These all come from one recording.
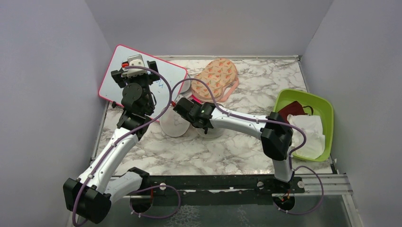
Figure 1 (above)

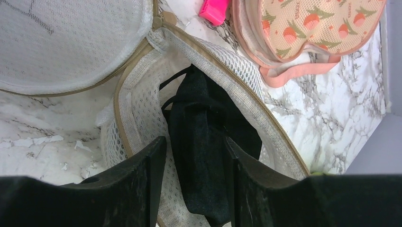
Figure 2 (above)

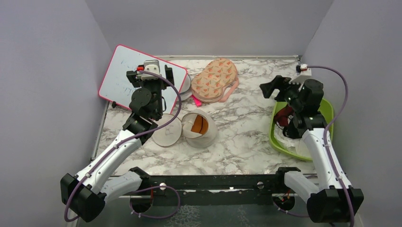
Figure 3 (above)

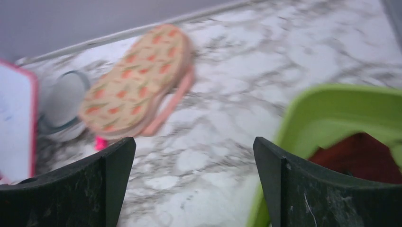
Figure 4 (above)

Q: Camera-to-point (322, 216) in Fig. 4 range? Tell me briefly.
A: 6.5 cm, roughly.
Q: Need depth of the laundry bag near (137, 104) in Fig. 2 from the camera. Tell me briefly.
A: It's roughly 14.8 cm from the lens.
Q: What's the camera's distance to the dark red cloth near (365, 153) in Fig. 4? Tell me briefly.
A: Estimated at 25.6 cm.
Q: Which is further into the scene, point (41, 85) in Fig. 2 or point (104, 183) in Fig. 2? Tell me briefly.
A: Point (41, 85) in Fig. 2 is further away.
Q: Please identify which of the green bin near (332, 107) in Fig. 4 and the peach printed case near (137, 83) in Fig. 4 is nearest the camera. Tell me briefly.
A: The green bin is nearer the lens.
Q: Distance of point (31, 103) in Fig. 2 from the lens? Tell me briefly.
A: Around 17.2 cm.
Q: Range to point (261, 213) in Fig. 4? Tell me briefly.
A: 27.3 cm from the camera.
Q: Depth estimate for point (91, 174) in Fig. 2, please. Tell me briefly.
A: Estimated at 21.7 cm.
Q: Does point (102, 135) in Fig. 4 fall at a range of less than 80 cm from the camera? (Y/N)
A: Y
